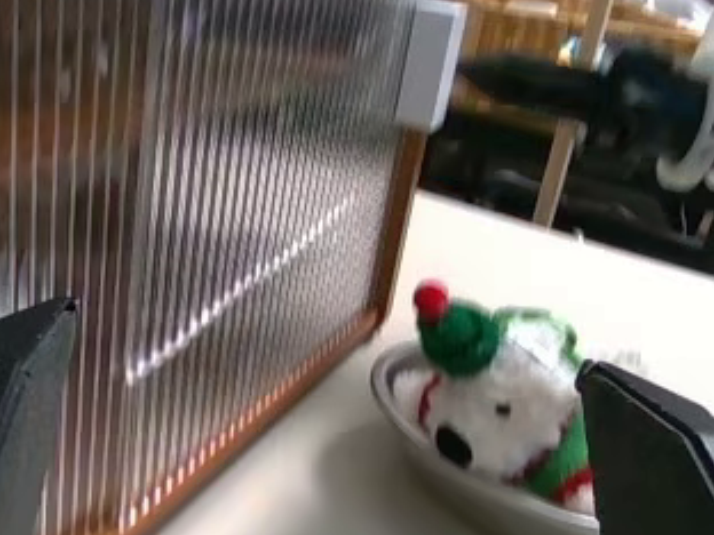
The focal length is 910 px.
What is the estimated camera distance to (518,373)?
357mm

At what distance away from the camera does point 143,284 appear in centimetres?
27.2

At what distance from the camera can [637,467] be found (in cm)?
9.9

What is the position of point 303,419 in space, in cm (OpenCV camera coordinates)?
(-2.6, 7.2, 42.6)

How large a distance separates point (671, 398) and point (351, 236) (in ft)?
1.090

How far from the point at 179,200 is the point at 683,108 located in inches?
10.45

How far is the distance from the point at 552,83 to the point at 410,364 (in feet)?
0.497

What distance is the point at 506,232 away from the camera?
28.41 inches

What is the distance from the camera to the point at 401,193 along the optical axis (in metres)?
0.463

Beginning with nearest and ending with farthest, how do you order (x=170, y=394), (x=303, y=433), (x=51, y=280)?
(x=51, y=280)
(x=170, y=394)
(x=303, y=433)

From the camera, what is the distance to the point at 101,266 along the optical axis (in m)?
0.251

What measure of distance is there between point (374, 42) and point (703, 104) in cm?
16.4

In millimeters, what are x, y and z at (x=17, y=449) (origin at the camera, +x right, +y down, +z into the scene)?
(-31, 17, 79)

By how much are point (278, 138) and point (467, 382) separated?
122 millimetres

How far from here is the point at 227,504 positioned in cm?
36.2

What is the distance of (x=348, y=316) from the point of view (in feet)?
1.505

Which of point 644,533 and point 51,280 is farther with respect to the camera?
point 51,280

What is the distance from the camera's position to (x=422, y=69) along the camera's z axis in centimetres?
42.0

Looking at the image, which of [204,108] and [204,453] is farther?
[204,453]

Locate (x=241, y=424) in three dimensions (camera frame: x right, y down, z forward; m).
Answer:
(-0.049, 0.066, 0.377)

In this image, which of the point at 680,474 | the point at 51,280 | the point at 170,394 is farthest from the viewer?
the point at 170,394

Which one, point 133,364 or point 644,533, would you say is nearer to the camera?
point 644,533
